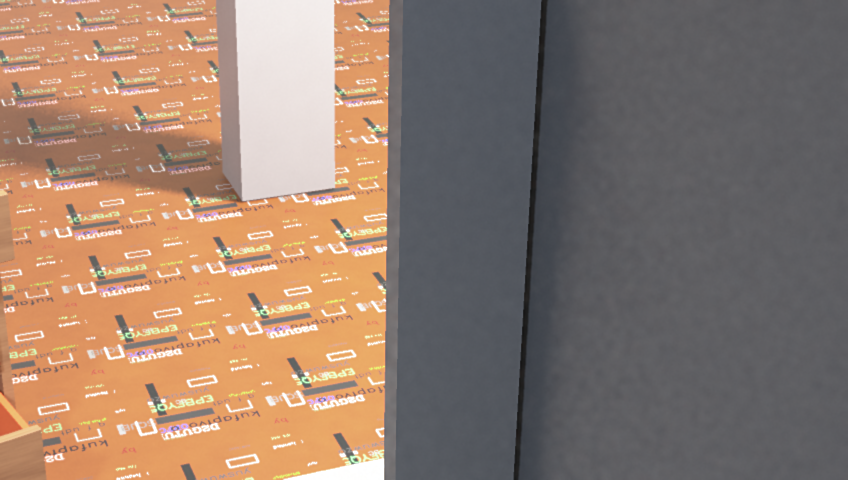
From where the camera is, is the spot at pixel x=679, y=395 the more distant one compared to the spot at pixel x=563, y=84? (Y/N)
N
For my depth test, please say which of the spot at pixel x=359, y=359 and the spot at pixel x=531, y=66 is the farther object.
the spot at pixel x=359, y=359
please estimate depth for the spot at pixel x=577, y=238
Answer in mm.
around 249 mm
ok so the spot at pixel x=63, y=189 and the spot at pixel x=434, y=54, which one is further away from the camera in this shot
the spot at pixel x=63, y=189
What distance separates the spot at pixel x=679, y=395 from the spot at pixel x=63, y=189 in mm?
around 2719 mm
